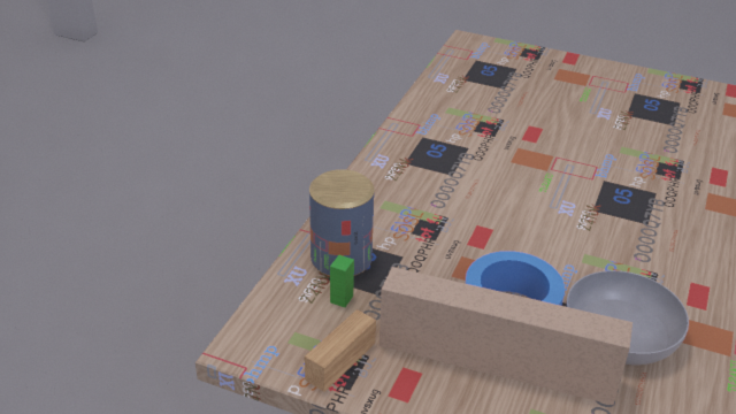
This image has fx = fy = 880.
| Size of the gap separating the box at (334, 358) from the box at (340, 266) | 4 centimetres |
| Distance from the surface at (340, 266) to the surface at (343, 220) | 5 centimetres |
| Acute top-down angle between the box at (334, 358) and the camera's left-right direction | 53° |
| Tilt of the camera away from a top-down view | 53° |
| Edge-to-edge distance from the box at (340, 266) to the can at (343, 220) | 2 centimetres |
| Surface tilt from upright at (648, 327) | 90° |
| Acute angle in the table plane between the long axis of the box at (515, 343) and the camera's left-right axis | 18° |
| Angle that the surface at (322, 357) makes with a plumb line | 90° |
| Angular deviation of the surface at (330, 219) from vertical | 0° |
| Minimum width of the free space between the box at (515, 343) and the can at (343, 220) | 8 centimetres |
